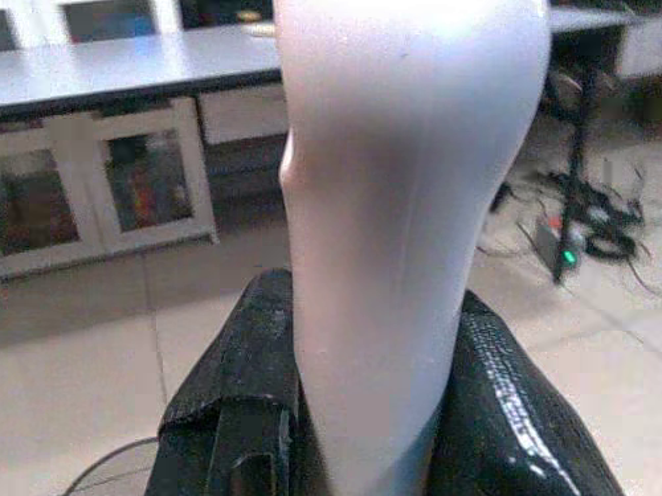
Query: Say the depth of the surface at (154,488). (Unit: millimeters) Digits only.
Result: 58
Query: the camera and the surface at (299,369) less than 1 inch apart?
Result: no
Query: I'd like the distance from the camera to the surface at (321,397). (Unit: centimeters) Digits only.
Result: 6
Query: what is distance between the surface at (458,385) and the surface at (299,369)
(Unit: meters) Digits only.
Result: 0.02
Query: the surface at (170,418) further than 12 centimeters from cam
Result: no
